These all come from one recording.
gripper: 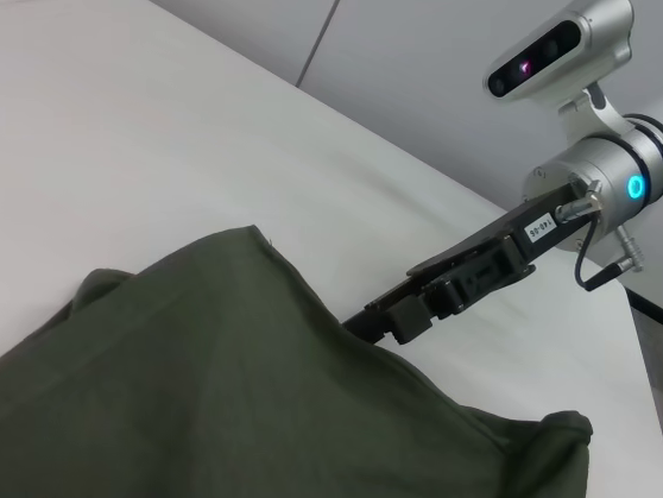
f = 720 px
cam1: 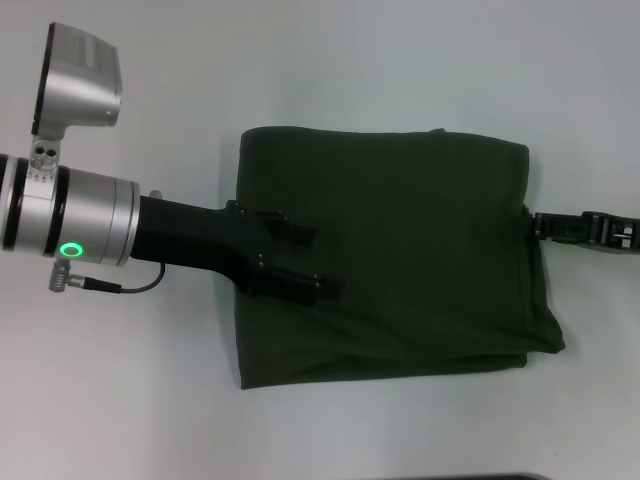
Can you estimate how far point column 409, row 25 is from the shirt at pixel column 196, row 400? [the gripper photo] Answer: Around 22.1 in.
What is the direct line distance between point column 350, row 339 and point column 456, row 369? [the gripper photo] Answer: Roughly 4.4 in.
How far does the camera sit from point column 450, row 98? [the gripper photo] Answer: Its depth is about 29.7 in.
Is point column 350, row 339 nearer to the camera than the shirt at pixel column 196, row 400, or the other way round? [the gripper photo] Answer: That would be the shirt at pixel column 196, row 400.
